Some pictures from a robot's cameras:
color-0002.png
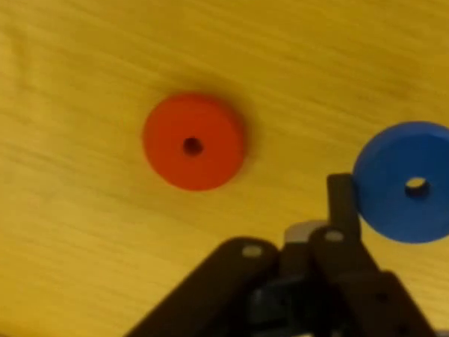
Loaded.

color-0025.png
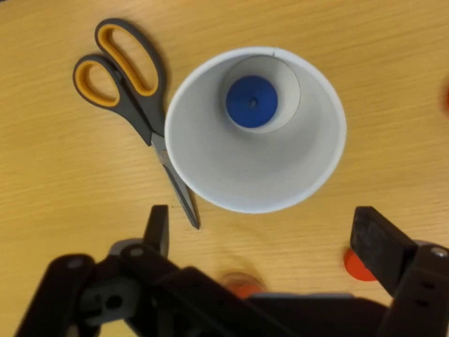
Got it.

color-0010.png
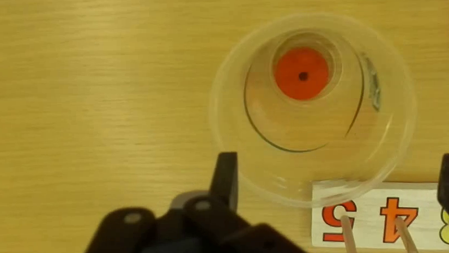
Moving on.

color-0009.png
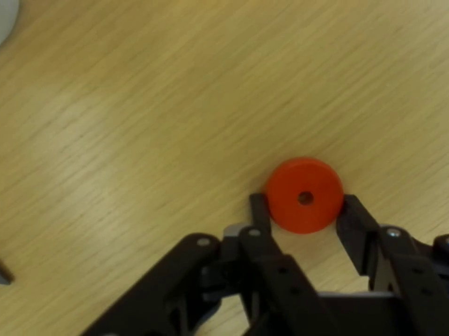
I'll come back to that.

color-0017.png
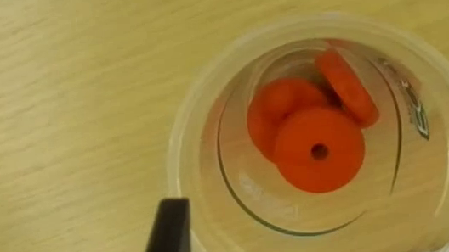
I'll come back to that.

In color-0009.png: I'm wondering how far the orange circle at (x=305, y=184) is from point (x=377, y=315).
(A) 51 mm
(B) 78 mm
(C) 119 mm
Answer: (B)
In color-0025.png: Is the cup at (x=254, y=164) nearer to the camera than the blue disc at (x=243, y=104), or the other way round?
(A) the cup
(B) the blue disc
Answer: (A)
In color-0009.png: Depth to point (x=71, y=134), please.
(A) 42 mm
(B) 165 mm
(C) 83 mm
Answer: (B)
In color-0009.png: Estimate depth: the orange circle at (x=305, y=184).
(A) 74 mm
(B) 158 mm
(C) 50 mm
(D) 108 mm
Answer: (B)
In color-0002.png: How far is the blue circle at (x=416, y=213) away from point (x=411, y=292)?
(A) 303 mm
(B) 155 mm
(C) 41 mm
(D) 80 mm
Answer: (D)
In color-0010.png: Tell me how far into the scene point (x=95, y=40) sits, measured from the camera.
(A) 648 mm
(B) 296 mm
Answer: (B)
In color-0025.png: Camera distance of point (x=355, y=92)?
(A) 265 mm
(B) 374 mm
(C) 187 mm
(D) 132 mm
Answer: (A)
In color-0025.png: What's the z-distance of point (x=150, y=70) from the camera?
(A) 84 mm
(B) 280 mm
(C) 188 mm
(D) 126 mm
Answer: (B)
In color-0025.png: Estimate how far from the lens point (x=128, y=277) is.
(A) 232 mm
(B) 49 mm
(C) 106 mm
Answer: (C)
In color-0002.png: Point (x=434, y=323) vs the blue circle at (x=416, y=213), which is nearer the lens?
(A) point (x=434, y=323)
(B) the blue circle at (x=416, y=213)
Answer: (B)
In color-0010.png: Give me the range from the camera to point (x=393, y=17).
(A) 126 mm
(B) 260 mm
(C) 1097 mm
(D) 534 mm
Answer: (B)
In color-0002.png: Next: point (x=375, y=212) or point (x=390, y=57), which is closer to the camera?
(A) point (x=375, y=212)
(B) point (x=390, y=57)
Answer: (A)
